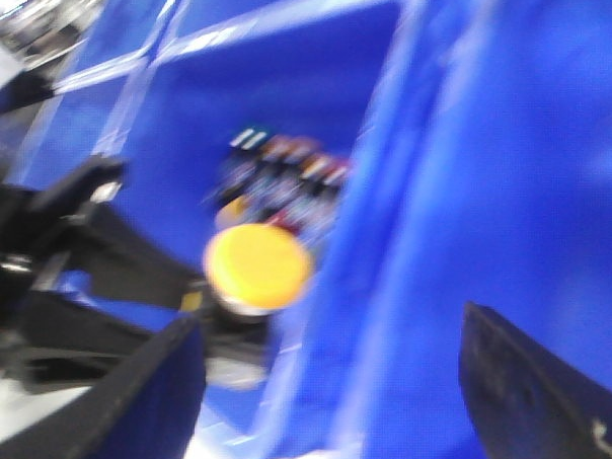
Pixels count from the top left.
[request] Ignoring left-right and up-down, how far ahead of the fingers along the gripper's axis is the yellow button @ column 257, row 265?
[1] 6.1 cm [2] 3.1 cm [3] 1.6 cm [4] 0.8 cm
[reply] [1] 6.1 cm
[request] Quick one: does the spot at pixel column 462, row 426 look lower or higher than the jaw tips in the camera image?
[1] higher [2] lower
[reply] [2] lower
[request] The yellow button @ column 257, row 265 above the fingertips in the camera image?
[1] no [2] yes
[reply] [2] yes
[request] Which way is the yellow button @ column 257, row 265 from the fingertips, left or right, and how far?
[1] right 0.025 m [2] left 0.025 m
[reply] [2] left 0.025 m
